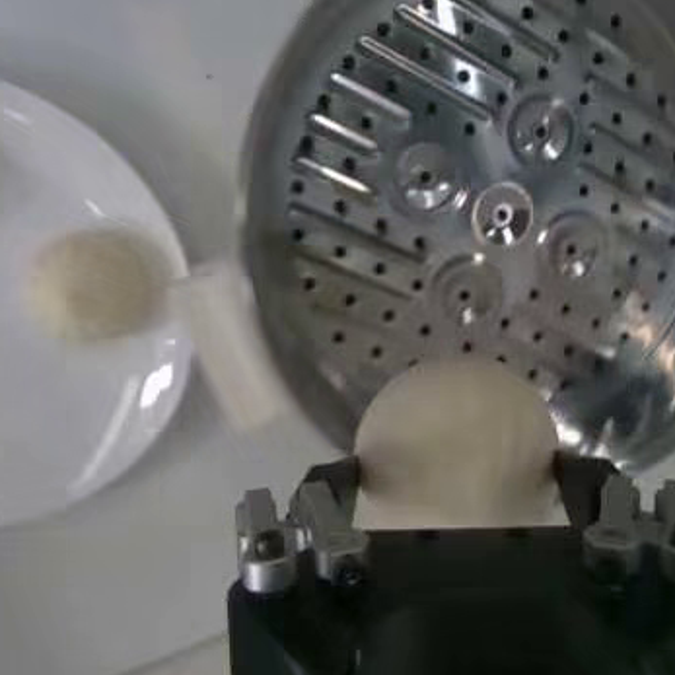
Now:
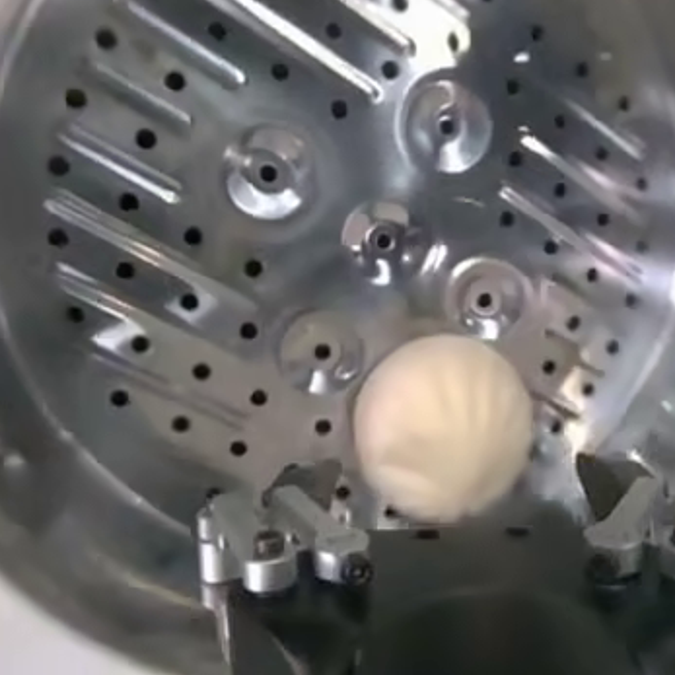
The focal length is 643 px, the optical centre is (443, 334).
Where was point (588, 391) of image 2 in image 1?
[645, 308]
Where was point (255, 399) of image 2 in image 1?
[423, 331]
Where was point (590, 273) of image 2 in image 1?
[643, 223]
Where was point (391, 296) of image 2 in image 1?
[509, 253]
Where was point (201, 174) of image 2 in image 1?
[383, 182]
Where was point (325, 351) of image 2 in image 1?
[466, 295]
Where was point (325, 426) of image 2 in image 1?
[468, 347]
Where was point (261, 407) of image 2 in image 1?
[427, 336]
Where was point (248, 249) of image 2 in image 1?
[415, 230]
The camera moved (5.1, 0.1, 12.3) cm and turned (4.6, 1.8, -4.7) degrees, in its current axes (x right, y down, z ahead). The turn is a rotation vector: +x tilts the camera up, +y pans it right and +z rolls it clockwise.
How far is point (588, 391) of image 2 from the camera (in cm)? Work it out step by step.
In image 1: (645, 308)
Lens distortion: small
Corrected for the turn = (645, 308) rotated by (-4.6, -1.8, 4.7) degrees = (623, 375)
Parallax in x = 623 - 588 = 35 px
Pixels from centre = 623 - 443 = 180 px
Depth = (focal length * move right - pixels from centre * move ahead) / parallax = (643 * 5.1 - 180 * 12.3) / 35 = (3279.3 - 2214) / 35 = 1065.3 / 35 = 30.4 cm
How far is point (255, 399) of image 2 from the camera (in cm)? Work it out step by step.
In image 1: (423, 331)
Lens distortion: small
Corrected for the turn = (423, 331) rotated by (-4.6, -1.8, 4.7) degrees = (401, 380)
Parallax in x = 401 - 255 = 146 px
Pixels from centre = 401 - 443 = -42 px
Depth = (focal length * move right - pixels from centre * move ahead) / parallax = (643 * 5.1 - (-42) * 12.3) / 146 = (3279.3 - (-516.6)) / 146 = 3795.9 / 146 = 26.0 cm
